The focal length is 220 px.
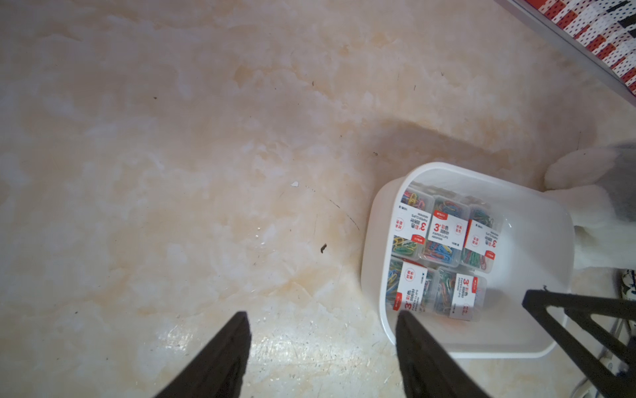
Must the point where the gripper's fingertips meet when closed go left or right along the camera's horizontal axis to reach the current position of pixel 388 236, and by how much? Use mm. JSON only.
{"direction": "right", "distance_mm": 56}

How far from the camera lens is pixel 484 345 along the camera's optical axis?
22.6 cm

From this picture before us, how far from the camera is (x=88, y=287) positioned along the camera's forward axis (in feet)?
0.599

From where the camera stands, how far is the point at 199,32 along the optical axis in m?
0.206

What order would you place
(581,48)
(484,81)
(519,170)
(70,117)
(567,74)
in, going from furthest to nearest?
(581,48) > (567,74) > (519,170) > (484,81) > (70,117)

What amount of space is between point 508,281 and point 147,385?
42.6 cm

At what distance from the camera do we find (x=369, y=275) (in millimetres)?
216

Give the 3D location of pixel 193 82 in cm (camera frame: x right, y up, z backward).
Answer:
(-11.7, 9.8, -20.5)

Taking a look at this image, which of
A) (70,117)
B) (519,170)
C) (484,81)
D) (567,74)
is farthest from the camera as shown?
(567,74)

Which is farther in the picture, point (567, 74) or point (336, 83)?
point (567, 74)

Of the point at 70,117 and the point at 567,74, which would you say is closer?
the point at 70,117

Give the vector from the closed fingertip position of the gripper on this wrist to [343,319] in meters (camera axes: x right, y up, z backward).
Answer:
(0.025, -0.076, -0.150)

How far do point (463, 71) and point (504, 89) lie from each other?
2.97 inches

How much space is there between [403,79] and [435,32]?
0.079 m

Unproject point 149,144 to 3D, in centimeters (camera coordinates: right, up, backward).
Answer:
(-15.0, 4.3, -19.5)

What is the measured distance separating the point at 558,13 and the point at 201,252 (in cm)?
62.2

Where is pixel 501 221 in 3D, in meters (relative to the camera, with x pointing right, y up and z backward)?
(0.250, -0.031, -0.308)

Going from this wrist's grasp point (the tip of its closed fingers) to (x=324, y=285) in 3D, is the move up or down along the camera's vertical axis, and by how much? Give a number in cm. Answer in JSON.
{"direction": "down", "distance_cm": 3.8}

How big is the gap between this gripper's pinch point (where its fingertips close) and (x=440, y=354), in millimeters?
45

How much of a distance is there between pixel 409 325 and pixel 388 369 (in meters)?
0.233

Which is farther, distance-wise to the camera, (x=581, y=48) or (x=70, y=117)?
(x=581, y=48)

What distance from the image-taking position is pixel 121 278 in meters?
0.189

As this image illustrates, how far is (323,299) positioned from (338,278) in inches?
1.04

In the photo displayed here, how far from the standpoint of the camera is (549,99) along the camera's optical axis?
1.122 feet

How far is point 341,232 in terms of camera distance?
0.803 feet

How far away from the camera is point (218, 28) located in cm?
21.1

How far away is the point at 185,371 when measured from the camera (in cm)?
6.4
